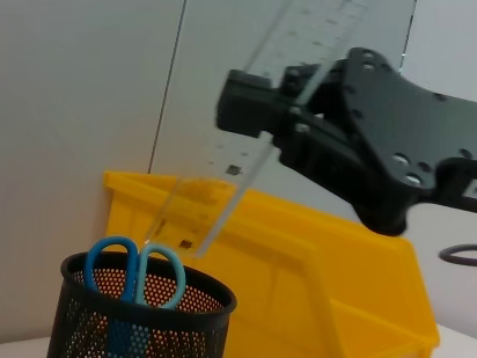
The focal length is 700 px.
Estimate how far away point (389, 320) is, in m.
0.502
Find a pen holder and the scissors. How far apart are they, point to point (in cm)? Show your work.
Pen holder: at (97, 324), depth ≈ 29.4 cm
Scissors: at (120, 329), depth ≈ 29.0 cm
Difference across the image ≈ 1.0 cm
Depth difference = 29.4 − 29.0 = 0.4 cm
Distance = √(difference across the image² + depth difference²) = √(1.0² + 0.4²) = 1.1 cm
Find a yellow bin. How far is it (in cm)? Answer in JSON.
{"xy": [323, 286], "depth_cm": 40.0}
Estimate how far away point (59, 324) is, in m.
0.311
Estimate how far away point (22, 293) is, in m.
0.489
